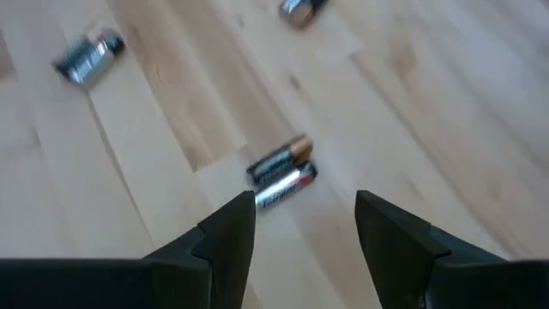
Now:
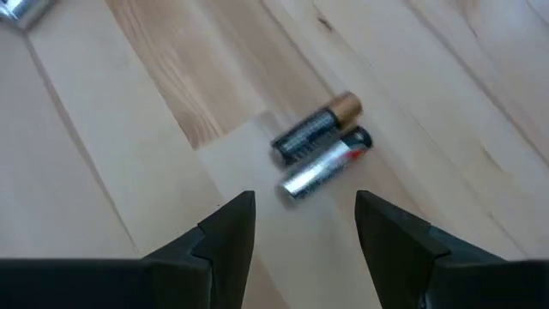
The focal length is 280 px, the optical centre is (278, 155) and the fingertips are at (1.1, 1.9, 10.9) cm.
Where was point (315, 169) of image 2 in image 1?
[276, 189]
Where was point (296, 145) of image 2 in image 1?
[262, 171]
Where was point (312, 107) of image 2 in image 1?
[277, 144]
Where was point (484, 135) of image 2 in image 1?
[408, 169]
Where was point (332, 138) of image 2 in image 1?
[288, 167]
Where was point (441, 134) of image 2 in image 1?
[373, 167]
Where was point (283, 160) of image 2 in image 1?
[254, 182]
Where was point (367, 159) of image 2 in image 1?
[315, 183]
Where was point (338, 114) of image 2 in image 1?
[293, 151]
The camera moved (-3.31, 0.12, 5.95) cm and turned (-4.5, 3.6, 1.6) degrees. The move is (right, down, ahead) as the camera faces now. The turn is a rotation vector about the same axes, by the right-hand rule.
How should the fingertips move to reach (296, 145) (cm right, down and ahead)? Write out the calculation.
In image 1: (262, 171)
Lens distortion: small
With the camera's turn undone = (262, 171) rotated by (4.5, -3.6, -1.6) degrees = (244, 150)
Disparity in x = 244 - 296 = -52 px
Pixels from centre = 244 - 278 = -34 px
Depth = (focal length * move right - pixels from centre * move ahead) / disparity = (280 * (-3.31) - (-34) * 5.95) / (-52) = (-926.8 - (-202.3)) / (-52) = -724.5 / (-52) = 13.9 cm
Right of the camera = (x - centre x) * depth / focal length = (296 - 278) * 13.9 / 280 = 0.9 cm
Down from the camera = (y - centre y) * depth / focal length = (145 - 155) * 13.9 / 280 = -0.5 cm
From the fingertips = (right, down, depth) - fingertips = (0.9, -0.5, 13.9) - (1.1, 1.9, 10.9) = (-0.2, -2.4, 3.0) cm
Between the fingers? no
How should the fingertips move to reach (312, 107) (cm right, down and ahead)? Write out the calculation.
In image 1: (277, 144)
Lens distortion: small
With the camera's turn undone = (277, 144) rotated by (4.5, -3.6, -1.6) degrees = (259, 122)
Disparity in x = 259 - 312 = -53 px
Pixels from centre = 259 - 278 = -19 px
Depth = (focal length * move right - pixels from centre * move ahead) / disparity = (280 * (-3.31) - (-19) * 5.95) / (-53) = (-926.8 - (-113.05)) / (-53) = -813.75 / (-53) = 15.4 cm
Right of the camera = (x - centre x) * depth / focal length = (312 - 278) * 15.4 / 280 = 1.9 cm
Down from the camera = (y - centre y) * depth / focal length = (107 - 155) * 15.4 / 280 = -2.6 cm
From the fingertips = (right, down, depth) - fingertips = (1.9, -2.6, 15.4) - (1.1, 1.9, 10.9) = (0.8, -4.5, 4.5) cm
Between the fingers? no
